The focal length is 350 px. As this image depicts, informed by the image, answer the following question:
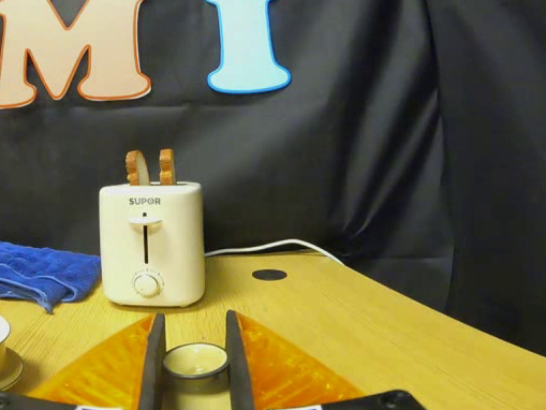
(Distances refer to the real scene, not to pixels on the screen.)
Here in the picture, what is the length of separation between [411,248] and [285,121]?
45.5cm

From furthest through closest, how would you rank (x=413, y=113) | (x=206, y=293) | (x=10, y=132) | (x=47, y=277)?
(x=413, y=113) > (x=10, y=132) > (x=206, y=293) > (x=47, y=277)

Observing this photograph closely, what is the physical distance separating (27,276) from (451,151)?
34.39 inches

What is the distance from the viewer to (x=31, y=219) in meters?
0.63

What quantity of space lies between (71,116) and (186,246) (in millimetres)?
462

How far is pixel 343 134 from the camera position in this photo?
2.355ft

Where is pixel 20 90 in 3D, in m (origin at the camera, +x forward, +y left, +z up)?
(0.556, 0.535, 0.273)

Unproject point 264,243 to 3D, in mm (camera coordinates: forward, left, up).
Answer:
(738, 16, -93)

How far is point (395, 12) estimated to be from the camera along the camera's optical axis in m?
0.70

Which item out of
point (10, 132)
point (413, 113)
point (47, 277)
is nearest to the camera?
point (47, 277)

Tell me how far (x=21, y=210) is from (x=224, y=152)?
1.593 feet

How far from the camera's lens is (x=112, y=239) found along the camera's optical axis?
0.39 meters

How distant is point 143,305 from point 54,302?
0.394 feet

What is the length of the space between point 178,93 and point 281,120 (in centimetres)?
22.6

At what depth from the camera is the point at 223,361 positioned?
0.12 metres

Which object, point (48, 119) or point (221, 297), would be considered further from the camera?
point (48, 119)

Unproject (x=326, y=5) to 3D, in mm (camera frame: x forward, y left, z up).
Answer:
(685, -153, 519)

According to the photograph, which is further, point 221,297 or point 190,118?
point 190,118

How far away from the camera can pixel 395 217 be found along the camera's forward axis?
0.79 meters

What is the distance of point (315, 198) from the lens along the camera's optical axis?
73.2 cm

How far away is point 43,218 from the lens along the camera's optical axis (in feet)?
2.10

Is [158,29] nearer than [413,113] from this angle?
Yes

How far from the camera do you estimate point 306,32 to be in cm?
68.7
